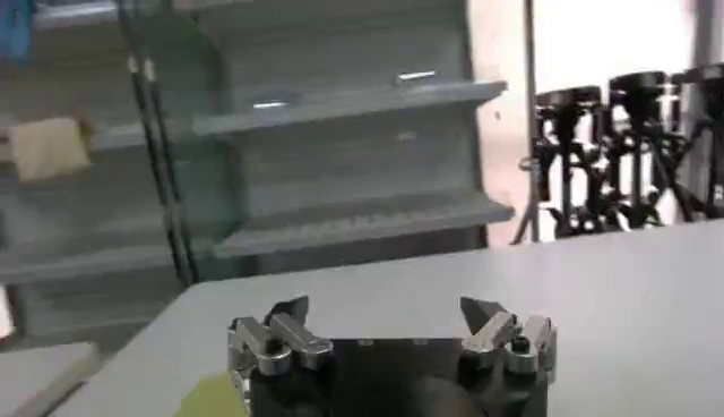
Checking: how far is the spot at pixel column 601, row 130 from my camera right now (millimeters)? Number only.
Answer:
1058
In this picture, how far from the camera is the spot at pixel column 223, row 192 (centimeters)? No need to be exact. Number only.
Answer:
128
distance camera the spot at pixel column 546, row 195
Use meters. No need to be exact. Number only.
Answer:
1.37
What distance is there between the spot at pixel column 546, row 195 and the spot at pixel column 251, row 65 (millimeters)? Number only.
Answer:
1191
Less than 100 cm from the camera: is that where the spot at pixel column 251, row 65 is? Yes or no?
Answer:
No.
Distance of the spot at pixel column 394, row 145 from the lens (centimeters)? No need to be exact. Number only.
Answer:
141
